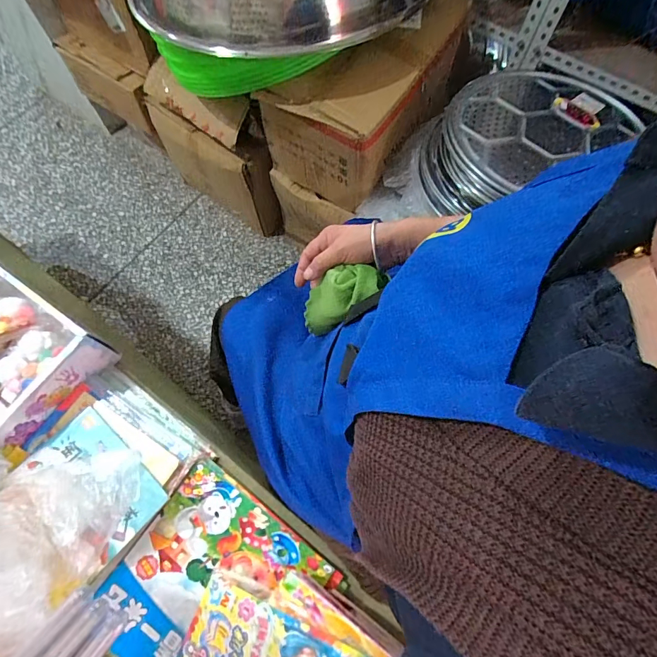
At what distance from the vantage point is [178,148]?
109.3cm

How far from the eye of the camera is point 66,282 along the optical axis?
48.25 inches

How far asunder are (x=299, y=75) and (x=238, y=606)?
2.795ft

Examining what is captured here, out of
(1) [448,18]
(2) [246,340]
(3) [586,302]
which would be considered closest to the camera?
(3) [586,302]

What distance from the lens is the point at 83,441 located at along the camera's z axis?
0.51 m

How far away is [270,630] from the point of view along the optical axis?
1.347 feet

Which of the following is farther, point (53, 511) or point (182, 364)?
point (182, 364)

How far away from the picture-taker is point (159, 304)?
3.911 feet

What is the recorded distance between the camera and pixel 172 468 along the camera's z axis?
0.49 m

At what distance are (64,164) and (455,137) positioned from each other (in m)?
1.35

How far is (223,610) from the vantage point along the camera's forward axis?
1.391 ft

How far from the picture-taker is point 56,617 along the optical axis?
0.37 metres

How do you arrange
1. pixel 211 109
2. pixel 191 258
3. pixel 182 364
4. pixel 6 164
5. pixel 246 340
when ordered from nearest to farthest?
pixel 246 340 → pixel 211 109 → pixel 182 364 → pixel 191 258 → pixel 6 164

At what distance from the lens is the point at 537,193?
0.887 feet

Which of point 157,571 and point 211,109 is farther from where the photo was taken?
point 211,109

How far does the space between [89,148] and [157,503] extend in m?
1.40

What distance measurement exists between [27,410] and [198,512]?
0.25 meters

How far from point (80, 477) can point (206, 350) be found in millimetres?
715

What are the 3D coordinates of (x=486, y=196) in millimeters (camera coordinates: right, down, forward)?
(268, -225, 674)

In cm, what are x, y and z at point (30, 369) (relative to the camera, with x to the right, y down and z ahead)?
(-38.9, 5.3, 51.7)

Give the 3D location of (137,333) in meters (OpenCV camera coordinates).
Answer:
(-0.557, 0.013, 1.155)

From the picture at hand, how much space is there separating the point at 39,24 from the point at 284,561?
1.48m

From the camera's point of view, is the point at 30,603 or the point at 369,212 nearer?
the point at 30,603
